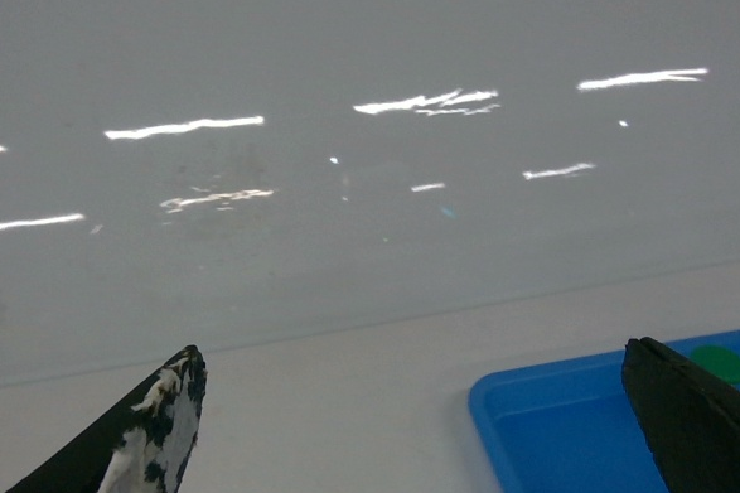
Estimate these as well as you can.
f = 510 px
[request] Is the green cap at pixel <720, 361> left or right of the robot hand?
[reply] right
[request] Is the tray at pixel <552, 436> left or right of the robot hand?
[reply] right
[request] Would the green cap at pixel <720, 361> remain out ahead of the end effector after it moves 110 millimetres forward?
[reply] yes
[request] To aim straight at the tray at pixel <552, 436>, how far up or down in the tool frame should the gripper travel (mm)? Leave out the unit. Positive means down.
[reply] +275
[request] Determine the axial distance between the fingertips and the tray at pixel <552, 436>. (in mm) Leave out the unit.
[reply] 206
